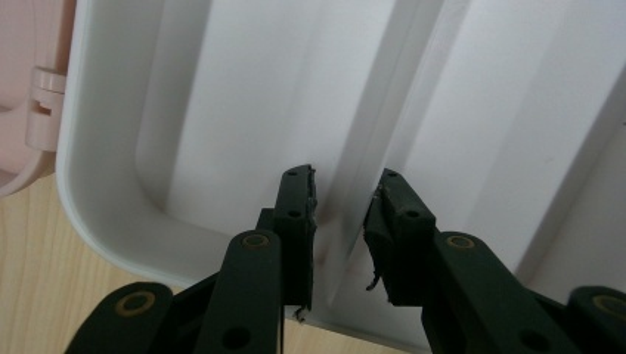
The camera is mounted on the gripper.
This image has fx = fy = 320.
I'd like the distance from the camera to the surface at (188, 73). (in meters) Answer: 0.130 m
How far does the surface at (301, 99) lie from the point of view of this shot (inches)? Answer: 5.2 in
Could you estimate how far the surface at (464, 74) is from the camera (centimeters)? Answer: 12.7 cm
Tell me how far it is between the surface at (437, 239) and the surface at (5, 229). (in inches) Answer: 11.4 in
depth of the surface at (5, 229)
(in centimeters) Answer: 22.4 cm
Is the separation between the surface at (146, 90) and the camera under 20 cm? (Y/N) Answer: Y
